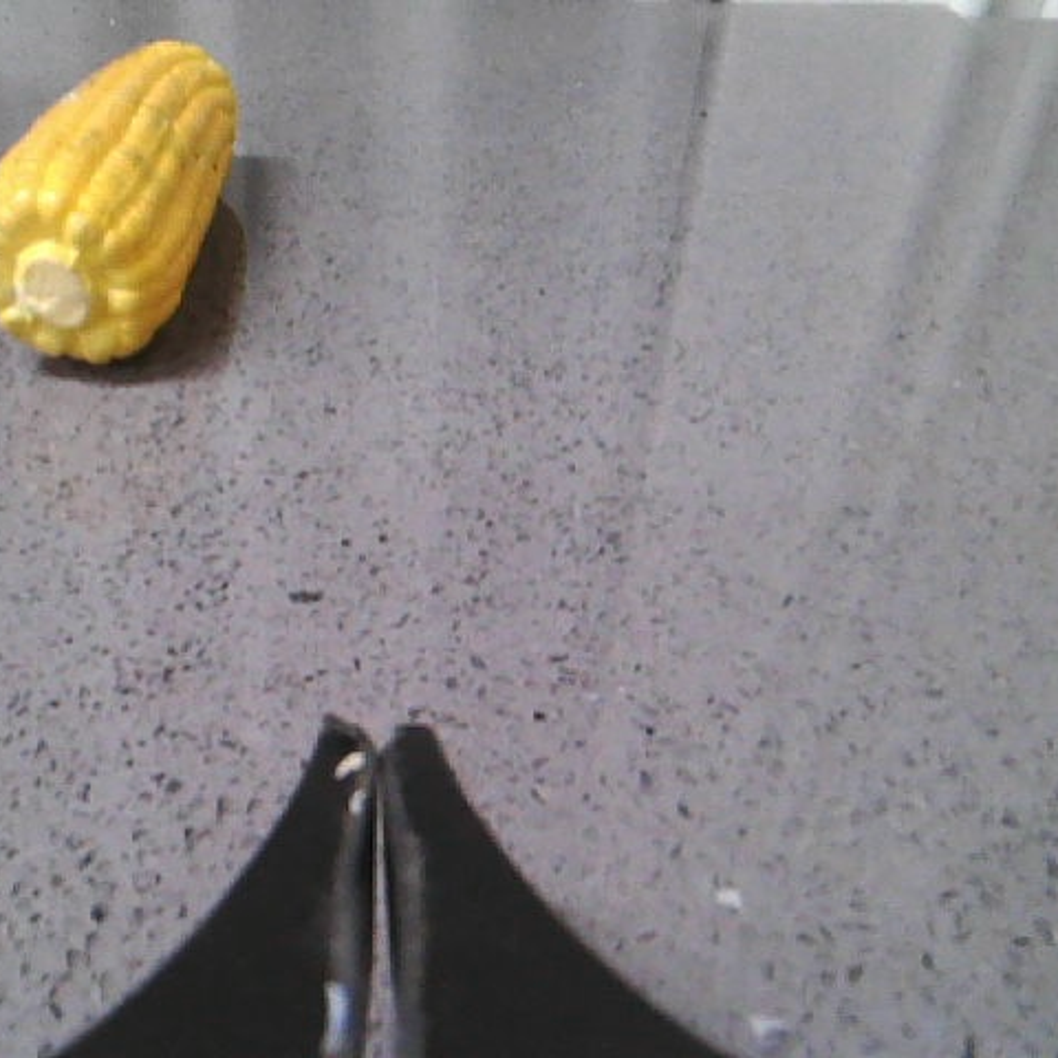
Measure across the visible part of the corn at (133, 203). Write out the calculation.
Actual size ≈ 5.1 cm
Edge pixels: (7, 153), (203, 232)
Size in the image = √((203 − 7)² + (232 − 153)²) = 211 px
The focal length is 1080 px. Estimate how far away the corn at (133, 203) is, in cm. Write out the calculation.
Distance from the camera = focal length × actual size / size in the image = 1080 × 5.1 / 211 = 26.1 cm
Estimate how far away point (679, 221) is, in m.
0.354
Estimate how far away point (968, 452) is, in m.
0.246
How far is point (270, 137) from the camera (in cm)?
41.7
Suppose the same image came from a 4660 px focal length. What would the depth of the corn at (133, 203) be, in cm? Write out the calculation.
Distance from the camera = focal length × actual size / size in the image = 4660 × 5.1 / 211 = 112.6 cm
